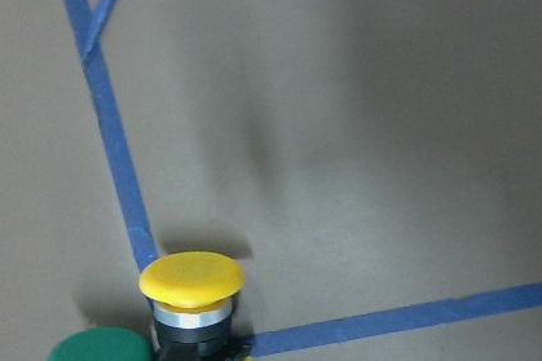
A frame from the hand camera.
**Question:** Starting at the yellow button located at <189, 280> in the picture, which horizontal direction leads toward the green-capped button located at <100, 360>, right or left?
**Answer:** left

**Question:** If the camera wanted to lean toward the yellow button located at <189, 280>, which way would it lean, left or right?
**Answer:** left

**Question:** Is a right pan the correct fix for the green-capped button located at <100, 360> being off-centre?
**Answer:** no

